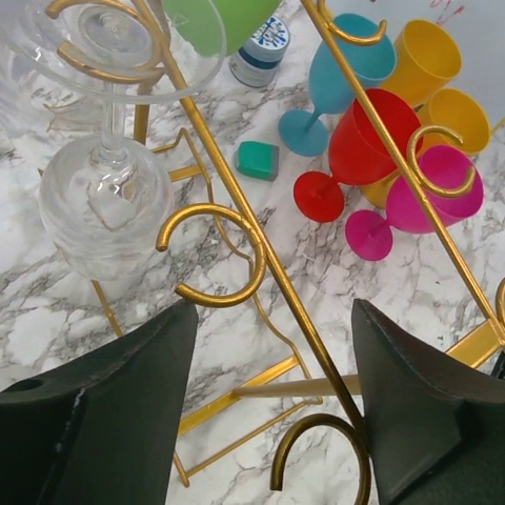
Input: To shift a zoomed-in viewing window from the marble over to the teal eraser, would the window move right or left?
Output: right
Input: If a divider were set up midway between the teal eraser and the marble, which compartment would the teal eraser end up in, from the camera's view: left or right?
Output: right
